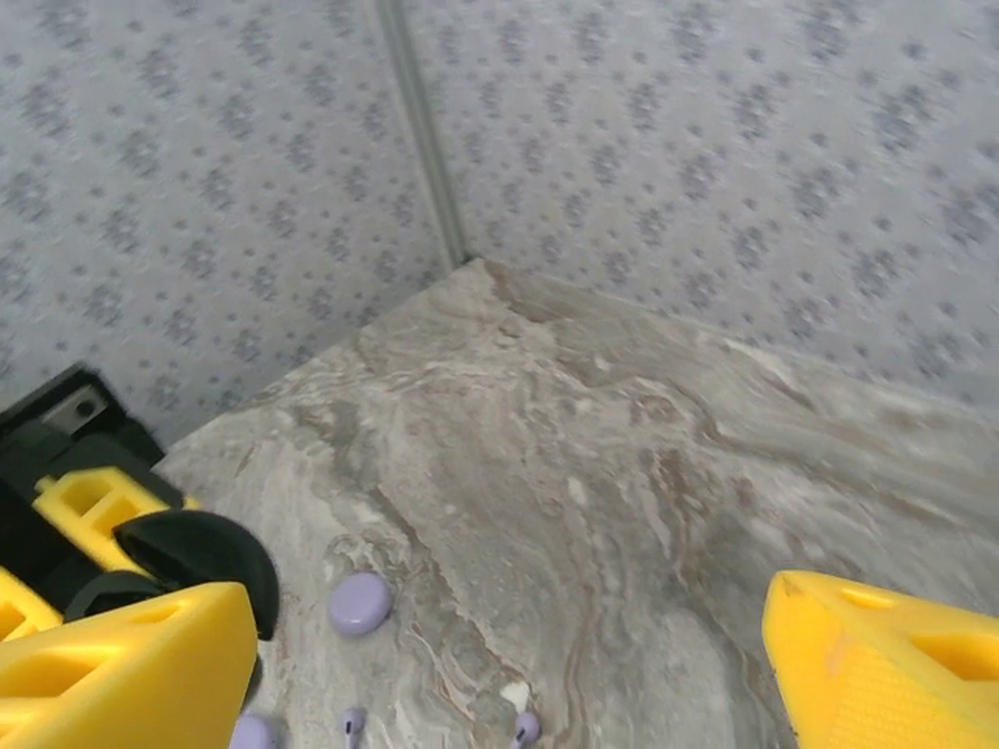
Relative to the jaws, the side-to-side position of the earbud at pixel column 528, row 726 is 16 millimeters right.
Along where the gripper points, the separation between its tips and the earbud at pixel column 528, row 726 is 180 millimeters.
